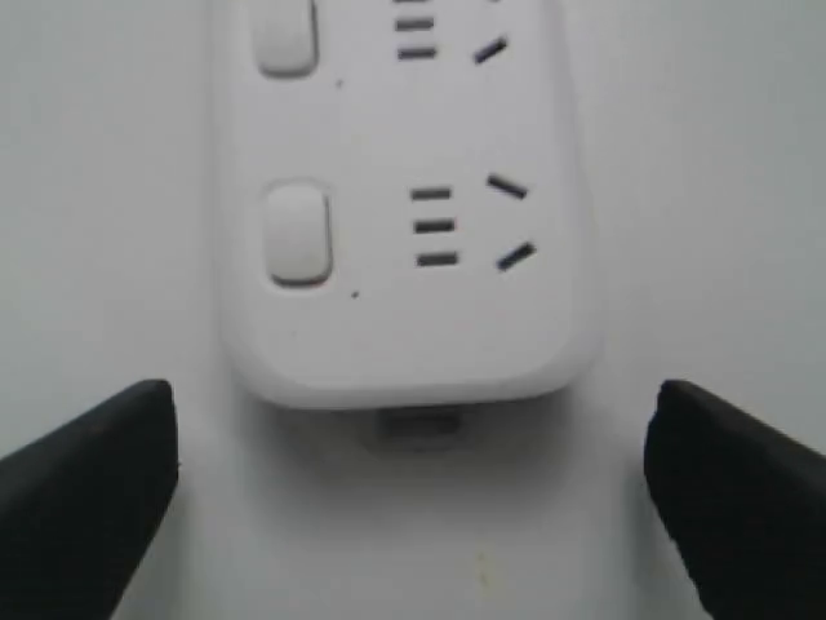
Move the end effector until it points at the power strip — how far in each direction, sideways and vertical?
left by 0.2 centimetres, up by 4.3 centimetres
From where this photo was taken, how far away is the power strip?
10.6 centimetres
